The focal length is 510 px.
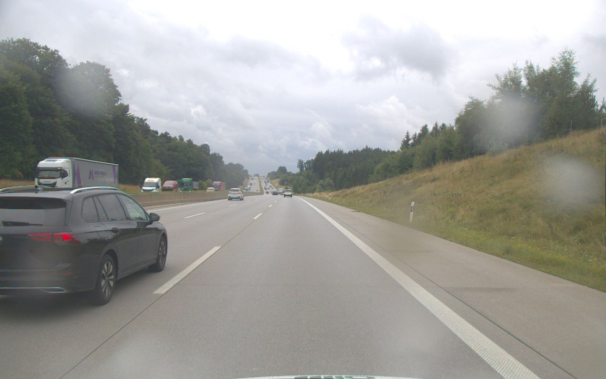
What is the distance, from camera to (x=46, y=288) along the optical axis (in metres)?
4.93

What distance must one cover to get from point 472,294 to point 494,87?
61768 millimetres

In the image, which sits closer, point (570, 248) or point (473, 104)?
point (570, 248)

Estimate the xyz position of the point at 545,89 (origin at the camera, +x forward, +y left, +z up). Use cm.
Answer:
(5931, -2760, 1070)

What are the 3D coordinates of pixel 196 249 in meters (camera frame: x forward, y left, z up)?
(12.85, 2.81, -1.50)

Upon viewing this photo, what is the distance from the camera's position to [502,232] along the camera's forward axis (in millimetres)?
20096

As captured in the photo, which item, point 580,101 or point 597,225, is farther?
point 580,101

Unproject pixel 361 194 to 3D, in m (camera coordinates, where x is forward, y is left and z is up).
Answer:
(73.94, -7.82, -1.08)

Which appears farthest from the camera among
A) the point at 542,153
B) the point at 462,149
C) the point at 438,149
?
the point at 438,149

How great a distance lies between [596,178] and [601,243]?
8.51 metres

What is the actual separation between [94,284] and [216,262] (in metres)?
4.54

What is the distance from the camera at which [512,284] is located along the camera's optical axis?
8.45 metres

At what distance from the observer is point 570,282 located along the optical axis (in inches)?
344

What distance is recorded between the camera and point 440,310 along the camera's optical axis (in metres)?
6.59

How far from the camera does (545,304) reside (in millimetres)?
7041

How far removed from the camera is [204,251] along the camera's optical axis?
1240cm

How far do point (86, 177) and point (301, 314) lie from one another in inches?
2109

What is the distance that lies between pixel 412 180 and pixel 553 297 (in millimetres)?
54142

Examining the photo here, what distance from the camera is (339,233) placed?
711 inches

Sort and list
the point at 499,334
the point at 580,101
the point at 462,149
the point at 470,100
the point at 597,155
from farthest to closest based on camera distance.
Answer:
the point at 462,149, the point at 470,100, the point at 580,101, the point at 597,155, the point at 499,334

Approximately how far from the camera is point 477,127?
220 feet

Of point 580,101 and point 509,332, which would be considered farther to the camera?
point 580,101

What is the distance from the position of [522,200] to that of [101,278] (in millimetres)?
22528
